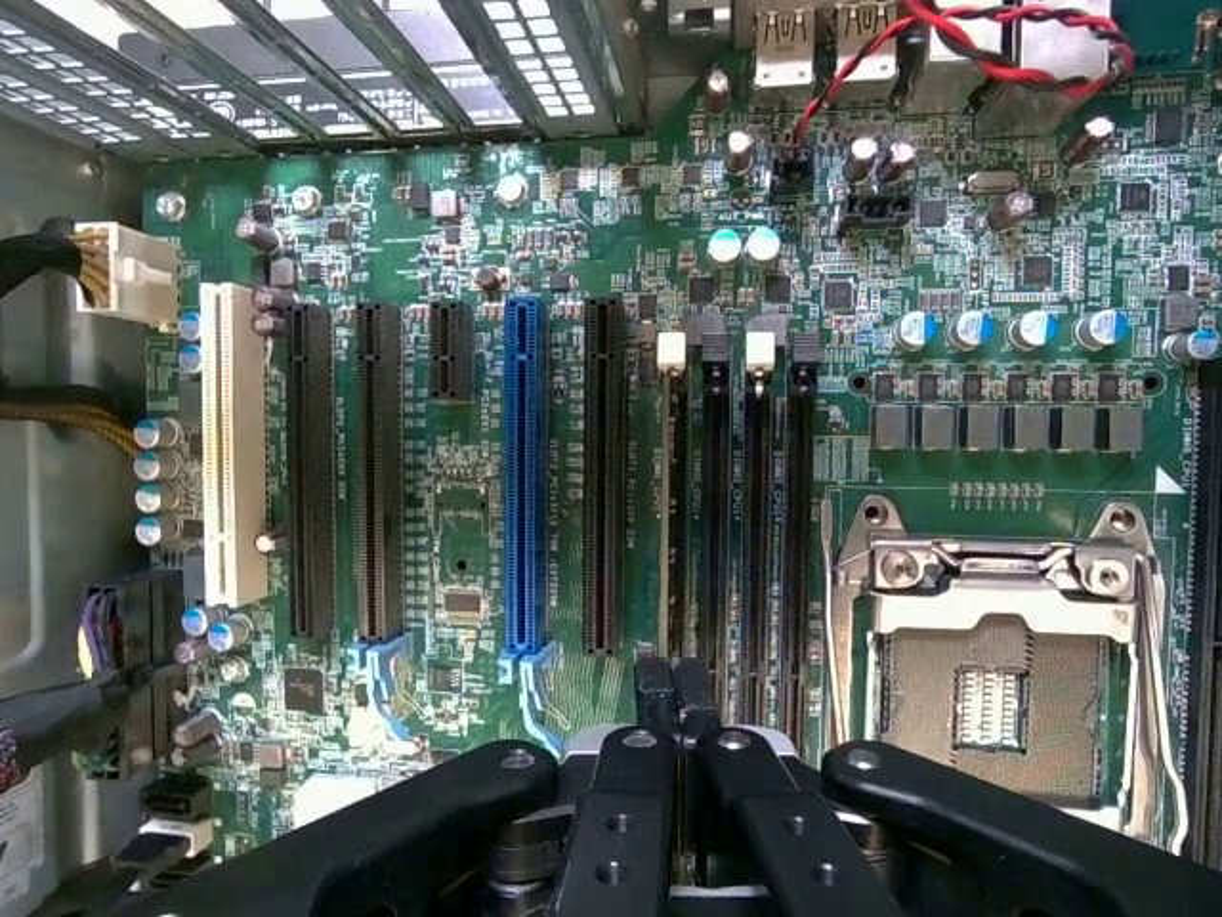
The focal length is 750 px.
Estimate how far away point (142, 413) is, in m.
0.215
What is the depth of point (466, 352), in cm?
19.7
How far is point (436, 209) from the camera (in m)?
0.199
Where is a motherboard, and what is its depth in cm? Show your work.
Location: (548, 415)
Opposite edges: (183, 458), (1195, 450)
Size in the image = sqrt((1195 - 183)**2 + (458 - 450)**2) = 1012 px
Real size ~ 26.1 cm
Depth = focal length * real size / size in the image = 750 * 26.1 / 1012 = 19.3 cm
